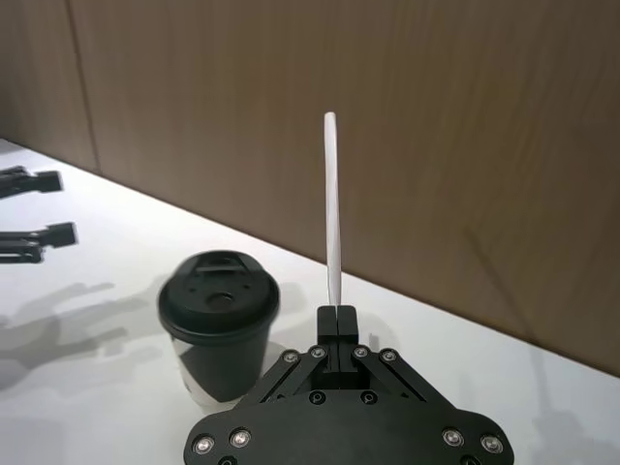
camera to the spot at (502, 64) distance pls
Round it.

around 12 inches

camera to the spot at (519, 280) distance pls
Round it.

around 16 inches

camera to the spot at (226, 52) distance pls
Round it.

around 17 inches

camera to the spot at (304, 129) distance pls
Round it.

around 17 inches

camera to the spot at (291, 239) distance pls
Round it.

around 20 inches

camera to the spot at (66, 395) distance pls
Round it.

around 12 inches

